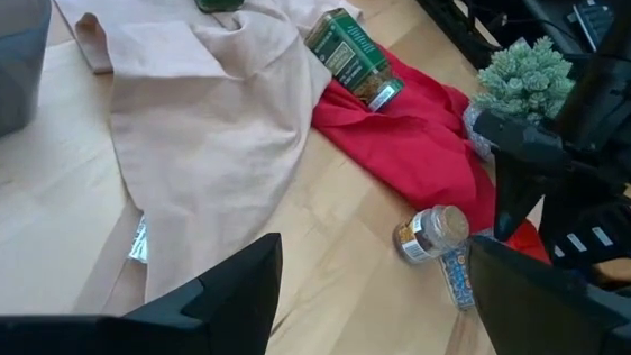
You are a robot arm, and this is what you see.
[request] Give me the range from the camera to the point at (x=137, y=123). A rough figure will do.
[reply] ~10 inches.
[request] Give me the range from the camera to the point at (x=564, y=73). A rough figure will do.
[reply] ~15 inches.
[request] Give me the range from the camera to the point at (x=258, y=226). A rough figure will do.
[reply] ~10 inches.
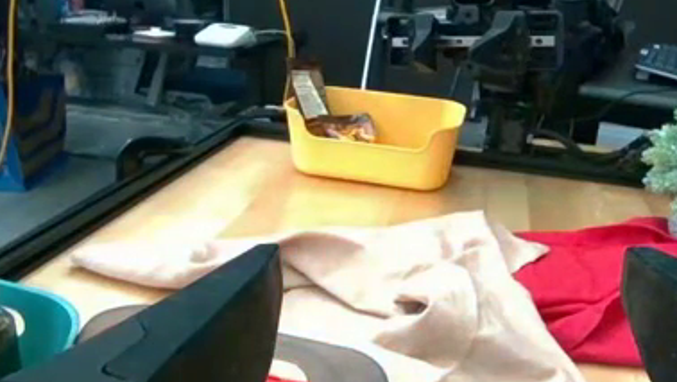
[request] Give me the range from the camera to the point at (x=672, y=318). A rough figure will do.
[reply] ~3 inches.
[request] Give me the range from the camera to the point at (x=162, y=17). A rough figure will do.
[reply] ~82 inches.
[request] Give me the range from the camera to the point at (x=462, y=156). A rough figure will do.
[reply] ~30 inches.
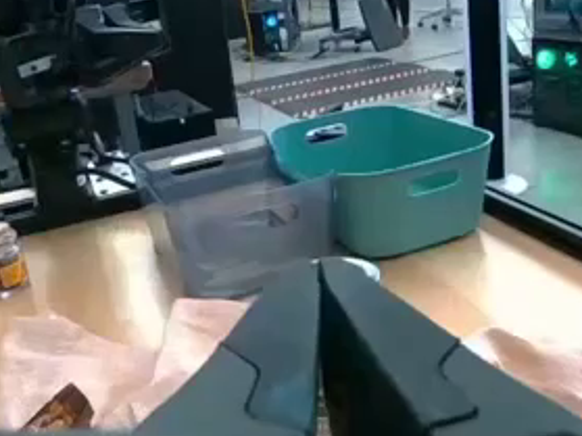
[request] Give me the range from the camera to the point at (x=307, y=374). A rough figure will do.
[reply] ~3 inches.
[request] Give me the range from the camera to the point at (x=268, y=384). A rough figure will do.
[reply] ~3 inches.
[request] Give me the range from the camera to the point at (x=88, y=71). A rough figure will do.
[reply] ~23 inches.
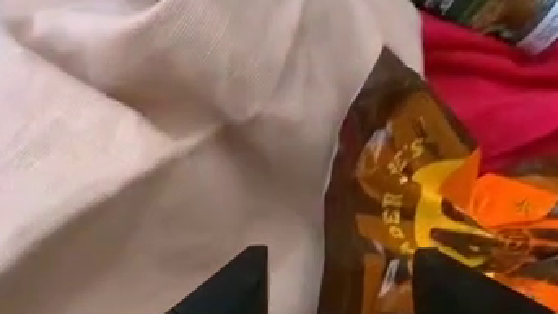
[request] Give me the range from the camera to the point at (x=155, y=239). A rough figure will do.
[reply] ~5 inches.
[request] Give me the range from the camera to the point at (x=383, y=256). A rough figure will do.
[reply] ~5 inches.
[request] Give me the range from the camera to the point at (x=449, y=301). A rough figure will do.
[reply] ~3 inches.
